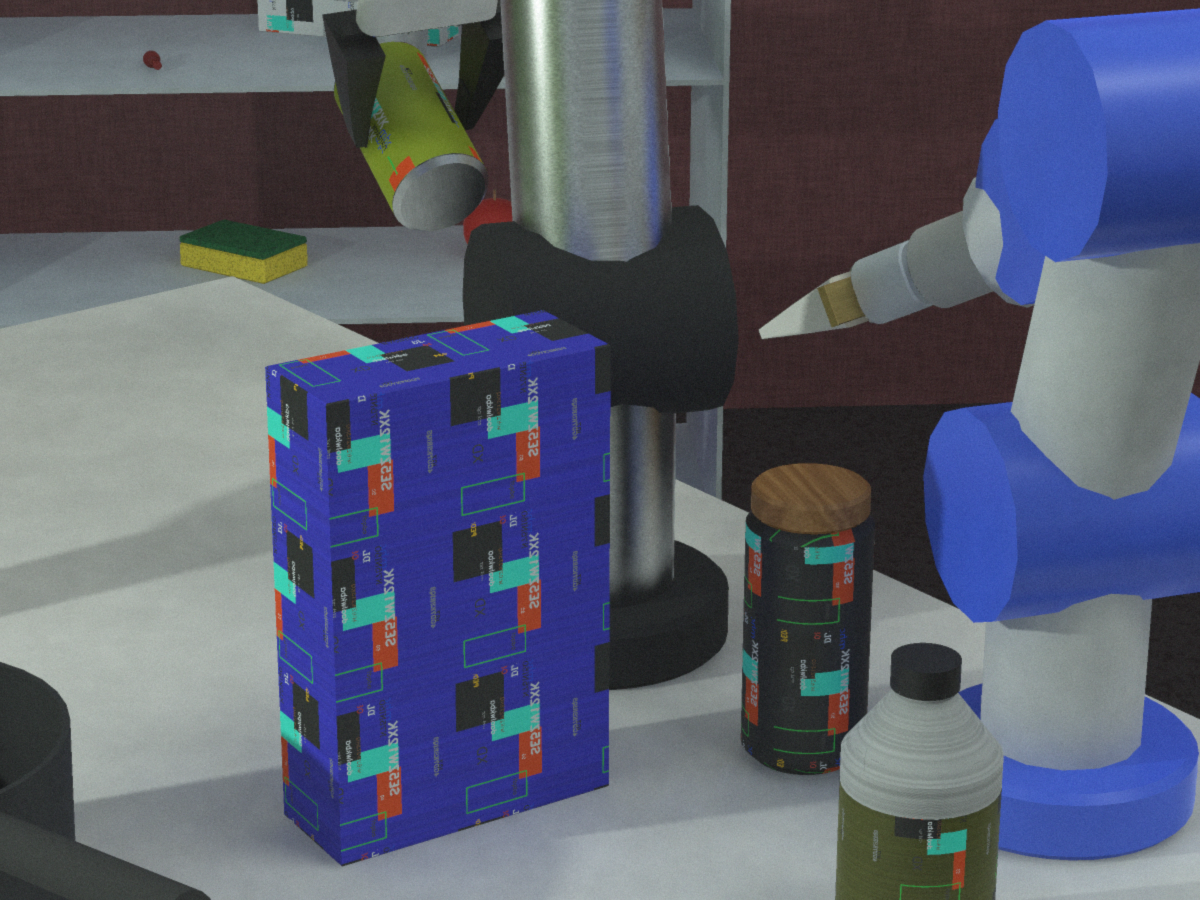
Input: Tell me the distance between the camera and the box located at 441,580.
[1] 260cm [2] 133cm
Output: 2
Input: i need the depth for the bottle located at 919,789
[1] 122cm [2] 77cm [3] 191cm [4] 301cm
Output: 1
Input: What's the range from the camera to the can located at 420,145?
[1] 668cm [2] 185cm [3] 97cm [4] 351cm
Output: 2
Input: Depth to the jar located at 806,615, please.
[1] 34cm [2] 69cm [3] 140cm
Output: 3
Input: Quick one: depth of point 393,310?
[1] 159cm [2] 94cm [3] 458cm [4] 270cm
Output: 4
Input: Verify: point 82,374 has smaller depth from the camera than point 1195,386.
[1] No [2] Yes
Output: 2
